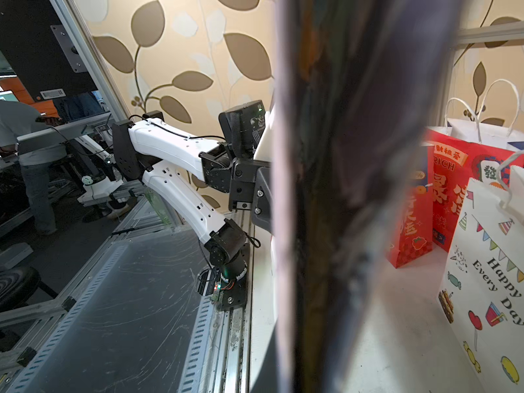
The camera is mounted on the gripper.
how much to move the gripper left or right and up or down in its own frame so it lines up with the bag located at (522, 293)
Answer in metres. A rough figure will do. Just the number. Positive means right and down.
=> [0.24, 0.11]
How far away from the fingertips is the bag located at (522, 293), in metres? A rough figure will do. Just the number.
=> 0.28
